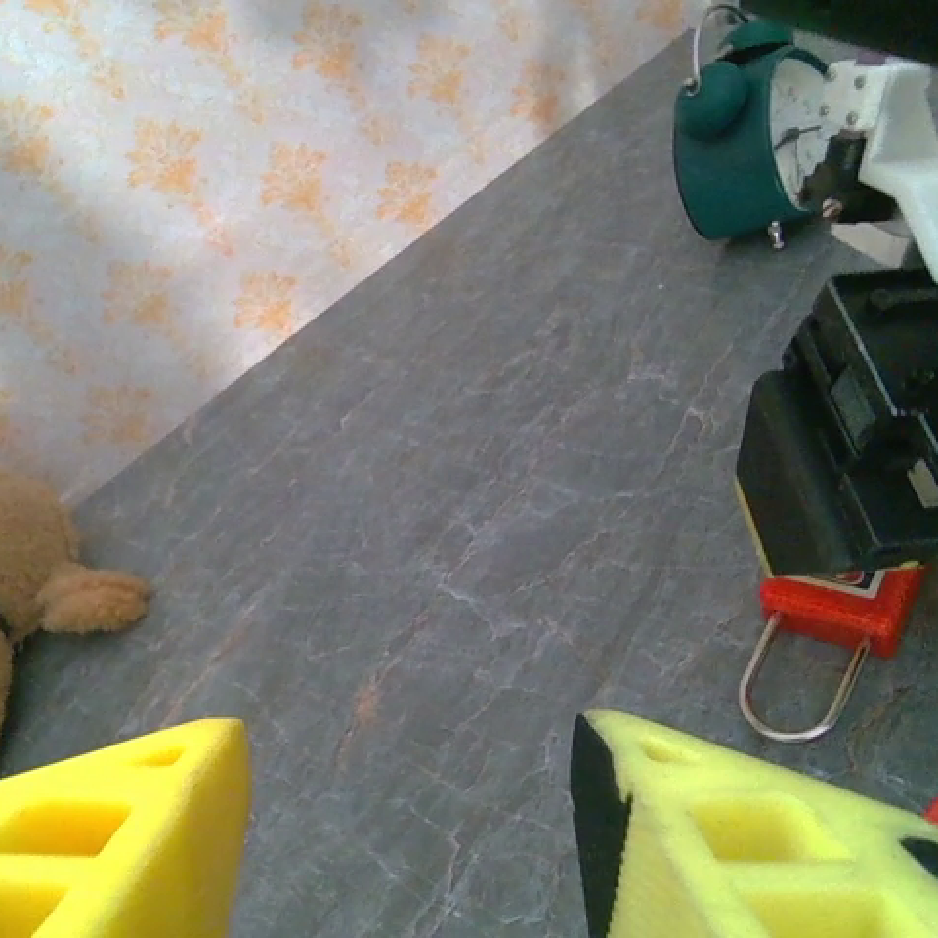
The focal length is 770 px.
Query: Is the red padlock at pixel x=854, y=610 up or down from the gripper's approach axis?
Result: down
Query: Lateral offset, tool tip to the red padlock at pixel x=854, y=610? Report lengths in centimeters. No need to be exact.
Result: right: 14
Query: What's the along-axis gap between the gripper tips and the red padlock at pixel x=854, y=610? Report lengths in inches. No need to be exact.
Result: 5
